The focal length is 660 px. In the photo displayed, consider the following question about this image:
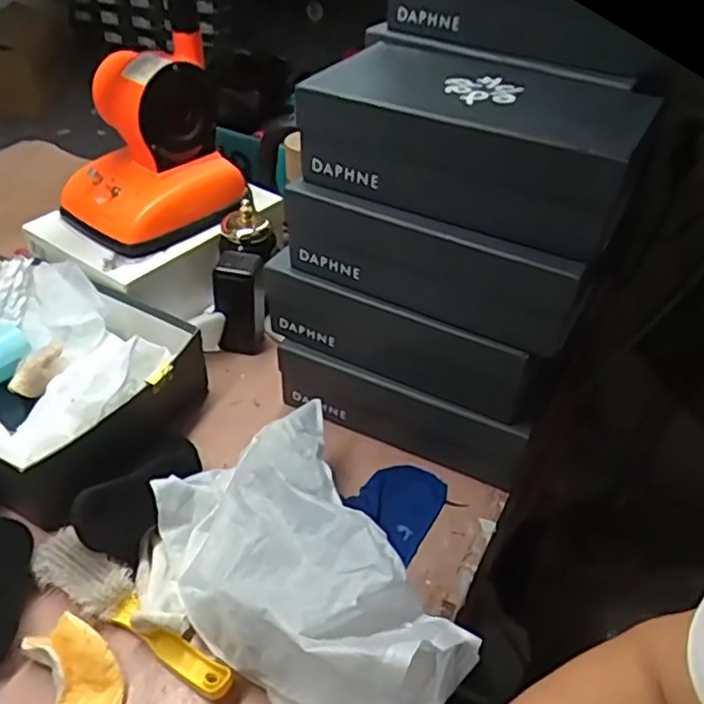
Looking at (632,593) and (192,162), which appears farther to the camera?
(632,593)

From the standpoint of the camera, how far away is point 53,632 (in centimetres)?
56.4

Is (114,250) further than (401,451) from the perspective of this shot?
Yes

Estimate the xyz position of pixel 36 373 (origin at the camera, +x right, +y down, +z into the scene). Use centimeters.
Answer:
(-34.9, 2.4, 73.0)

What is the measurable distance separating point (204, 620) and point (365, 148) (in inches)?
17.11

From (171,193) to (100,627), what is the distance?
1.717 feet

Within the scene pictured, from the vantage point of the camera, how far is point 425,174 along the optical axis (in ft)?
1.902

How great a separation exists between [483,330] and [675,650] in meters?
0.312

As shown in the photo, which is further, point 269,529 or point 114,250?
point 114,250

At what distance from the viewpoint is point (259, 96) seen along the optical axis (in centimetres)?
108.0

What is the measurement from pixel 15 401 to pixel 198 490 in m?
0.255

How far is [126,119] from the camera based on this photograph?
825mm

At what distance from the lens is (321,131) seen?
0.615 metres

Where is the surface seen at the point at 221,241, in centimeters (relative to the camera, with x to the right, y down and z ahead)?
(-17.4, -14.6, 87.7)

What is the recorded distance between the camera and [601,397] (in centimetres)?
90.0

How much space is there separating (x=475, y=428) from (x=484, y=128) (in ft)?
0.993

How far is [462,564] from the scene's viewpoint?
0.657m

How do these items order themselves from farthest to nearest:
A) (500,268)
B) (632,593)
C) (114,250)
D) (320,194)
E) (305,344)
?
1. (632,593)
2. (114,250)
3. (305,344)
4. (320,194)
5. (500,268)

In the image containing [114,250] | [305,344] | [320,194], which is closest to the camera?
[320,194]

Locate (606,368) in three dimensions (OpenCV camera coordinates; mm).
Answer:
(339, 21, 878)

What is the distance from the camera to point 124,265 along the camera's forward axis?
2.730 feet

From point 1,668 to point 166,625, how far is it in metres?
0.146

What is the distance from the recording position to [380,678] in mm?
470
